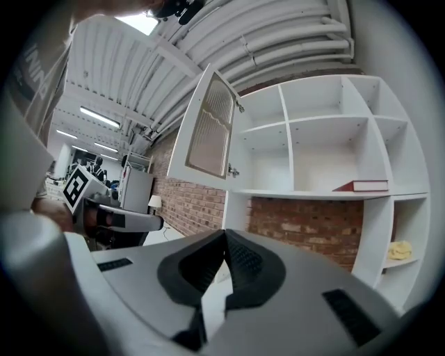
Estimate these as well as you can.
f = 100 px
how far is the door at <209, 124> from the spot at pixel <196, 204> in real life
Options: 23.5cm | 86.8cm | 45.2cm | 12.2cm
86.8cm
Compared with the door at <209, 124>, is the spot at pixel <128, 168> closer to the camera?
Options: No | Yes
No
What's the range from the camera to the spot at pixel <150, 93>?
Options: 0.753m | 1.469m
1.469m
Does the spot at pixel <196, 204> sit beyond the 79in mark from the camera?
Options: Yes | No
No
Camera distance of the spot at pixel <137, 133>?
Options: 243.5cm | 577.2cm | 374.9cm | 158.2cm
243.5cm
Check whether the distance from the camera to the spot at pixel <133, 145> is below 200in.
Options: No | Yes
Yes
